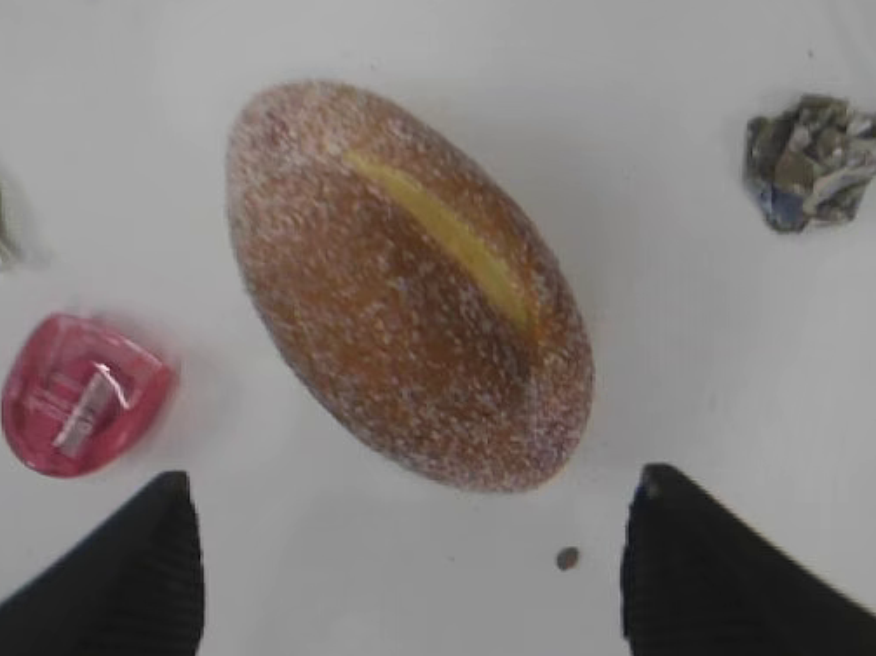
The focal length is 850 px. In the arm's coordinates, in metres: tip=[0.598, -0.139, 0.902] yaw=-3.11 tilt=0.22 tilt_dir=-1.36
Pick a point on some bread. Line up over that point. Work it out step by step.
Bread: at (404, 286)
Where the gripper would land: (413, 382)
Offset right in the image ≈ -0.002 m
Offset up in the image ≈ 0.019 m
Image right, in the arm's axes = (cos(yaw), sin(yaw)) = (cos(-3.11), sin(-3.11)) = (-1.000, -0.032)
Image up, in the arm's axes = (-sin(yaw), cos(yaw)) = (0.032, -1.000)
Move = offset right · image right + offset up · image up = -0.002 · (-1.000, -0.032) + 0.019 · (0.032, -1.000) = (0.003, -0.019) m
Goal = tip + move = (0.598, -0.139) + (0.003, -0.019) = (0.601, -0.158) m
Length of the move = √(0.003² + (-0.019)²) = 0.019 m
Already lined up (within 0.02 m)? 0.019 < 0.02, so yes
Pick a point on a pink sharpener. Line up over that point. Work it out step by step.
Pink sharpener: at (82, 395)
Where the gripper would land: (413, 382)
Offset right in the image ≈ -0.088 m
Offset up in the image ≈ -0.018 m
Image right, in the arm's axes = (cos(yaw), sin(yaw)) = (cos(-3.11), sin(-3.11)) = (-1.000, -0.032)
Image up, in the arm's axes = (-sin(yaw), cos(yaw)) = (0.032, -1.000)
Move = offset right · image right + offset up · image up = -0.088 · (-1.000, -0.032) + (-0.018) · (0.032, -1.000) = (0.087, 0.021) m
Goal = tip + move = (0.598, -0.139) + (0.087, 0.021) = (0.685, -0.118) m
Length of the move = √(0.087² + 0.021²) = 0.089 m
Already lined up (within 0.02 m)? 0.089 ≥ 0.02, so no
